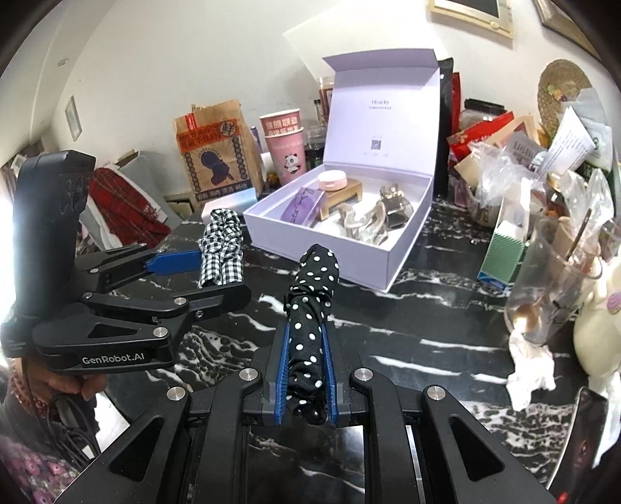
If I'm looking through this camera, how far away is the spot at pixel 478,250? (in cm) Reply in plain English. Maybe 27.7 cm.
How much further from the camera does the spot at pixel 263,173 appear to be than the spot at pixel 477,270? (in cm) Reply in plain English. Around 33.1 cm, I think.
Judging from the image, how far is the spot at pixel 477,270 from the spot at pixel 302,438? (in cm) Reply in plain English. Around 27.5 cm.
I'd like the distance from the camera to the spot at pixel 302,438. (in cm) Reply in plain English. I'd say 15.5 cm.
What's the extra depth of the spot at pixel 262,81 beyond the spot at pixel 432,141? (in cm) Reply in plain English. Roughly 26.3 cm farther from the camera.
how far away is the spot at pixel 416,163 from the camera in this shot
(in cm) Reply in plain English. I'd estimate 35.0 cm.
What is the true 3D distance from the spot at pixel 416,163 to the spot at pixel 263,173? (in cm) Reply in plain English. Roughly 38.3 cm in a straight line.
